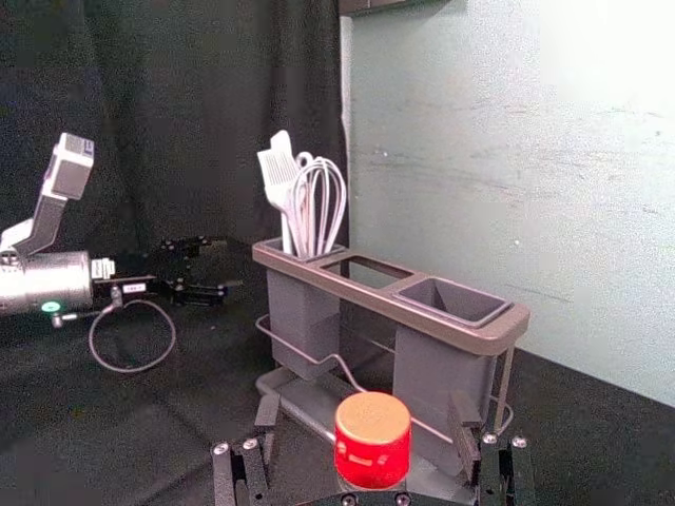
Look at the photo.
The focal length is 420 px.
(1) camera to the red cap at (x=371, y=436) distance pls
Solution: About 14.3 cm.
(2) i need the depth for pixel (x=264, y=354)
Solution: 49.8 cm, roughly.
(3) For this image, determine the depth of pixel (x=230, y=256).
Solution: Around 80.9 cm.
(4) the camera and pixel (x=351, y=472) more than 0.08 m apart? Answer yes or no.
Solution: yes
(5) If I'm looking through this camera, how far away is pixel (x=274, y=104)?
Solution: 89.2 cm.
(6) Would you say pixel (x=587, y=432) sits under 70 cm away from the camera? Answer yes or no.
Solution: yes
